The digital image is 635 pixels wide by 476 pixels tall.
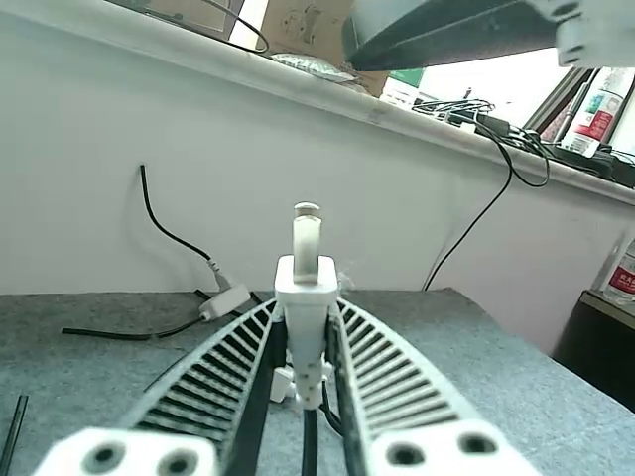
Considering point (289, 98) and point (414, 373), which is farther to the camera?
point (289, 98)

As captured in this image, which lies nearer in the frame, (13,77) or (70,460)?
(70,460)

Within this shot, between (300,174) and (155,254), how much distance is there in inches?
7.43

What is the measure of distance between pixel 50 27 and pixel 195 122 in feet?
0.456

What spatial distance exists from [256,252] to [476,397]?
29.9cm

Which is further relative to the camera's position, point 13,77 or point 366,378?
point 13,77

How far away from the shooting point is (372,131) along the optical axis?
0.570 m

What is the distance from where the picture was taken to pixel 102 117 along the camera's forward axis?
39.7 cm

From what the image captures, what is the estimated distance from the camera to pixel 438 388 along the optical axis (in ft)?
0.291

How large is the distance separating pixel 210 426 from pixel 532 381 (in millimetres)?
583

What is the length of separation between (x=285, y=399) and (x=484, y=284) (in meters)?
0.589

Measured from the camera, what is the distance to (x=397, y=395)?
0.289 ft

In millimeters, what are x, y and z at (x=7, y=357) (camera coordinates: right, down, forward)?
(-235, 89, 338)

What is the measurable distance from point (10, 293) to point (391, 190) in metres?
0.460

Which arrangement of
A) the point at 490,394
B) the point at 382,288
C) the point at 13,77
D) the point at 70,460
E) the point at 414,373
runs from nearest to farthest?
the point at 70,460 < the point at 414,373 < the point at 13,77 < the point at 490,394 < the point at 382,288

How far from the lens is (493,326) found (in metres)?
0.705

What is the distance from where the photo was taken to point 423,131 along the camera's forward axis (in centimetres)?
58.0

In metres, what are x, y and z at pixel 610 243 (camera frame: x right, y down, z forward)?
(0.700, 0.010, 1.076)

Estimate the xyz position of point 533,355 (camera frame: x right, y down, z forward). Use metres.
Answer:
(0.308, 0.167, 0.645)

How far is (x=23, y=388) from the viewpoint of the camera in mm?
315

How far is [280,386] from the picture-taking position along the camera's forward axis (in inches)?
15.04

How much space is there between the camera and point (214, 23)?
41.3 centimetres

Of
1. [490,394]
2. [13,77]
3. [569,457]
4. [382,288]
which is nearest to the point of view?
[13,77]
